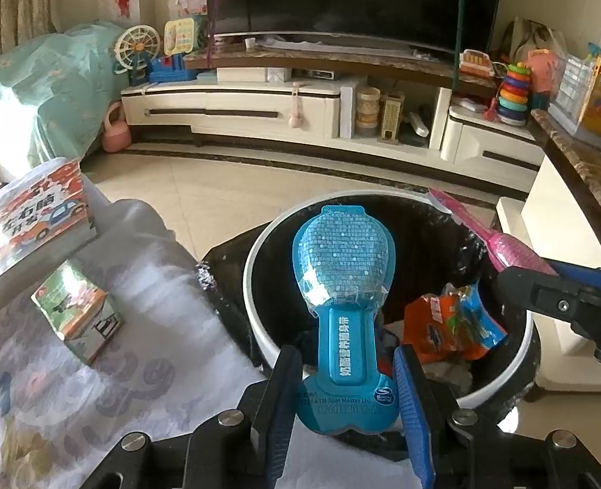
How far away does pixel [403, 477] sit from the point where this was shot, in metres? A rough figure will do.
0.14

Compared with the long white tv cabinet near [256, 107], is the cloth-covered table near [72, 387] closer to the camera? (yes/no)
yes

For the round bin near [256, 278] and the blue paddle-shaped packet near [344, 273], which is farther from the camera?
round bin

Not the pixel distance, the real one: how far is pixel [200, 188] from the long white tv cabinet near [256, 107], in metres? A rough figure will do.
0.39

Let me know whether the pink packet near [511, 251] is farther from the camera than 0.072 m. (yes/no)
yes

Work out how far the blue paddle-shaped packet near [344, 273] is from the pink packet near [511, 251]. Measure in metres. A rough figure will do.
0.09

